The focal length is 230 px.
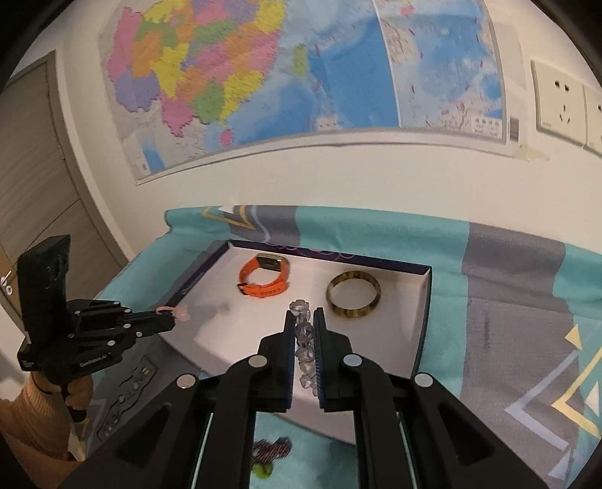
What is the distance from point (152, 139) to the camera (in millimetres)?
425

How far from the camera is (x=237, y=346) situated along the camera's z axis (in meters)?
0.23

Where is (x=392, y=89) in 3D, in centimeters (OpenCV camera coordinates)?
(10.1, -19.1, 19.1)

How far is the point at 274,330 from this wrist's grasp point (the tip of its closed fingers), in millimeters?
123

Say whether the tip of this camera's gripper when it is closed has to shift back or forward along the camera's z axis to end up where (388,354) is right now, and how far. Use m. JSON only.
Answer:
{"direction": "forward", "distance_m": 0.061}

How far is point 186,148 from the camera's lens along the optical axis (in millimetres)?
398

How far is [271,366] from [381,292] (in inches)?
7.68

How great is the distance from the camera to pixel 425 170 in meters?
0.24

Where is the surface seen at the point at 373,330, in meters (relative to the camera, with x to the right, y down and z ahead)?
(0.070, 0.070, 0.214)

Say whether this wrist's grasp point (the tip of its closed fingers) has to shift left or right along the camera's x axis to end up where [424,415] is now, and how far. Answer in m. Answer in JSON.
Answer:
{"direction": "right", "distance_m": 0.035}

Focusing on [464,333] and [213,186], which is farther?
[213,186]

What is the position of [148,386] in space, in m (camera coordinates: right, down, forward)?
(-0.191, 0.156, 0.206)

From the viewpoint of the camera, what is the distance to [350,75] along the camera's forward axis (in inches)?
7.89

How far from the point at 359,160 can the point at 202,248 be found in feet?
1.06

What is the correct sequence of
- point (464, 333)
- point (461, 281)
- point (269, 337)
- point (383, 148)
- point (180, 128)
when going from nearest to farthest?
point (269, 337) < point (464, 333) < point (461, 281) < point (383, 148) < point (180, 128)

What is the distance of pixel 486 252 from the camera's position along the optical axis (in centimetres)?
23.0

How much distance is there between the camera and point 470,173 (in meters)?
0.21

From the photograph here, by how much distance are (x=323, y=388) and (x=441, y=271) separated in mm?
241

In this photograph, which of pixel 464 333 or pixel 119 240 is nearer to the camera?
pixel 464 333

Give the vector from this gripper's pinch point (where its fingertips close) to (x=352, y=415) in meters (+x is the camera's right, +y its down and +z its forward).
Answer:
(0.040, 0.091, 0.026)

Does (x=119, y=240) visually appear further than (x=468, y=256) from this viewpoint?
Yes

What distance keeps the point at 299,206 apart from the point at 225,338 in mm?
224

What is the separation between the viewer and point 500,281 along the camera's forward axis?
0.707 feet

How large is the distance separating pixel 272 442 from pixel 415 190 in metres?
0.31

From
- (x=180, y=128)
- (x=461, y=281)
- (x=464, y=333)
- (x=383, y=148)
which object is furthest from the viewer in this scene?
(x=180, y=128)

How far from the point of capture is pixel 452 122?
0.18 metres

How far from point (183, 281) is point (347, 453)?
34.2cm
